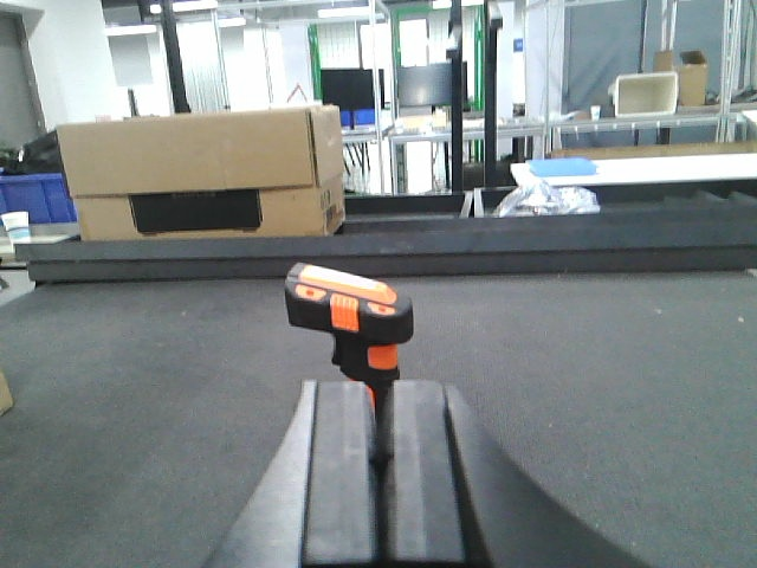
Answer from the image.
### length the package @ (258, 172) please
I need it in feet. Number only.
1.7

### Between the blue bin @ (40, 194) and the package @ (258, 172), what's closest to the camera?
package

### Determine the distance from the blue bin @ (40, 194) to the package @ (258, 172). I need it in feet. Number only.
4.4

